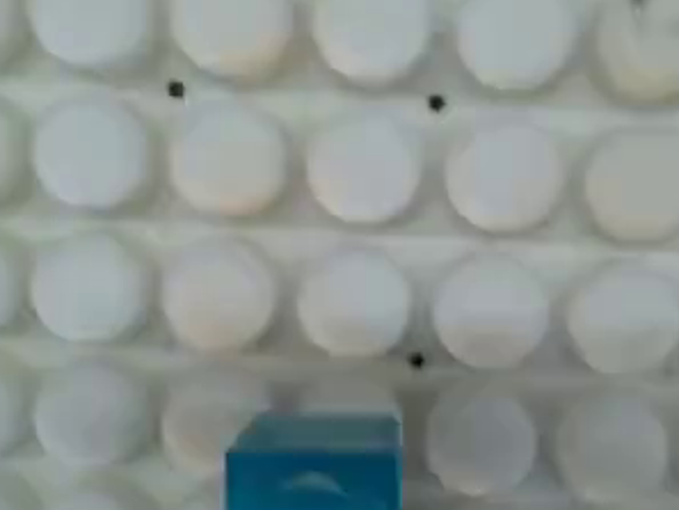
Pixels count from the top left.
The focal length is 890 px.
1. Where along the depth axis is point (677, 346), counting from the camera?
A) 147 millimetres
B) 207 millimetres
B
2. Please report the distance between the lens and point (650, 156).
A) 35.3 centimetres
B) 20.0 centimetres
B
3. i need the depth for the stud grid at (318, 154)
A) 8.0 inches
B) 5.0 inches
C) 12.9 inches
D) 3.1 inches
A
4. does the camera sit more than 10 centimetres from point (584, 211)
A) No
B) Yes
B
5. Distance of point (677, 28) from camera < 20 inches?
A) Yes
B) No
A
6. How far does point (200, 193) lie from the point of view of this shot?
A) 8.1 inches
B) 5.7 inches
A
